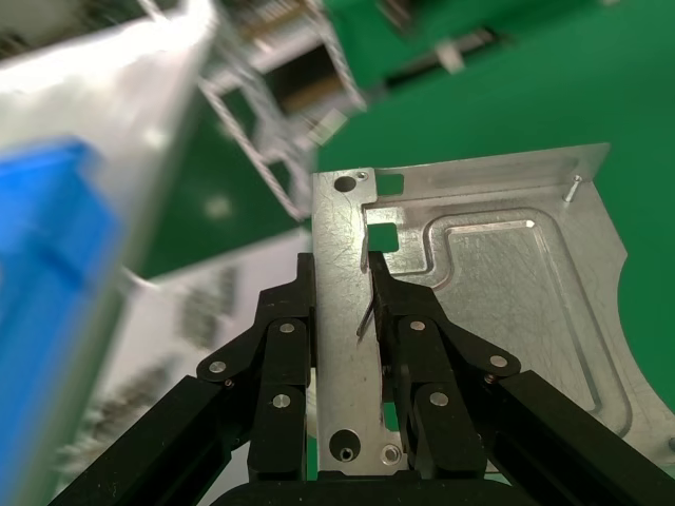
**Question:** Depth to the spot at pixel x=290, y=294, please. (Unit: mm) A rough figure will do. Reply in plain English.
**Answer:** Roughly 137 millimetres.

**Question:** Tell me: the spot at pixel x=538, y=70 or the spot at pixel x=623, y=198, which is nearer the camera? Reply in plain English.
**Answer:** The spot at pixel x=623, y=198, I think.

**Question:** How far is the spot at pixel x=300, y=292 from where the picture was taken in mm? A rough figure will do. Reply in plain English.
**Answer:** Its depth is about 139 millimetres.

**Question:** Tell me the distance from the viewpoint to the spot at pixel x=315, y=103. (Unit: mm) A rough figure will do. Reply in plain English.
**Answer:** Around 1687 millimetres.

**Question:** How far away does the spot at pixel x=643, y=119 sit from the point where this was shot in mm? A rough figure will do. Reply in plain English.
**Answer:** Estimated at 557 millimetres.

